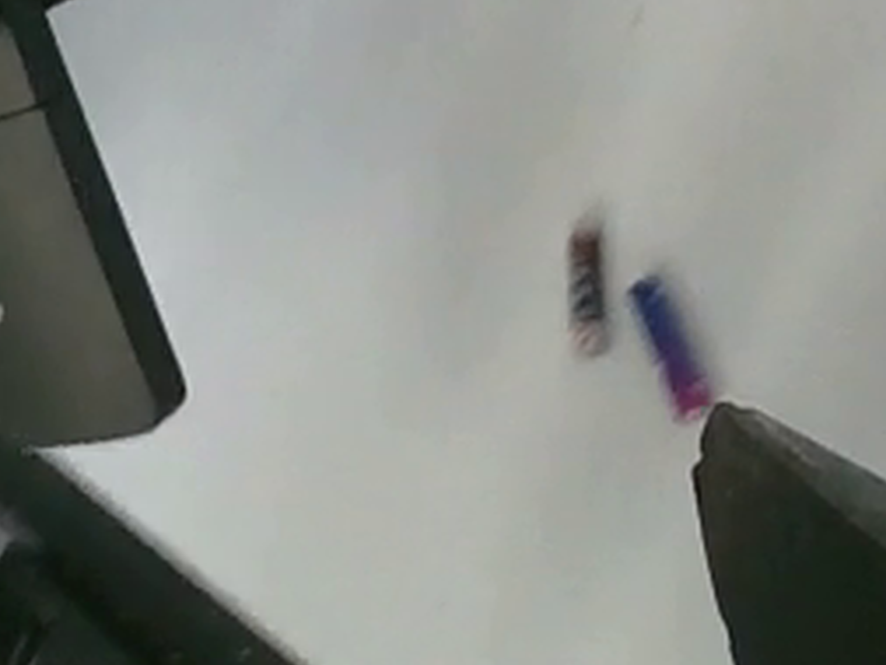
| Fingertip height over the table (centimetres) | 25.3 |
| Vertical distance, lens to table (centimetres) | 36.9 |
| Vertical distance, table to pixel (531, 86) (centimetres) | 0.0 |
